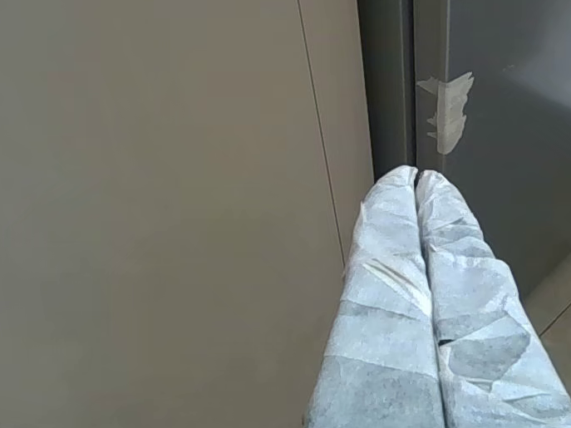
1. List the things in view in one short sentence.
Two gripper fingers wrapped in whitish tape, a plain beige surface with a thin dark line, and a dark grey surface with a torn pale patch are in view.
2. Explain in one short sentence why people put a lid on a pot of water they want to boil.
A lid traps heat and steam, so the water boils faster.
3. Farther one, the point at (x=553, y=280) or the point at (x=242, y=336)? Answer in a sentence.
That's the point at (x=553, y=280).
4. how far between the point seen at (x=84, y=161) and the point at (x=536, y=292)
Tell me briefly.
Best guess: 1.073 metres.
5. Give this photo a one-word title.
Gripper
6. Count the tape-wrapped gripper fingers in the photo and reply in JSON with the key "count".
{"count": 2}
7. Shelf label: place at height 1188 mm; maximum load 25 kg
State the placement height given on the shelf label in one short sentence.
The placement height on the label is 1188 mm.
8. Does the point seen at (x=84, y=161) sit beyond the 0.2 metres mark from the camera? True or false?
True.
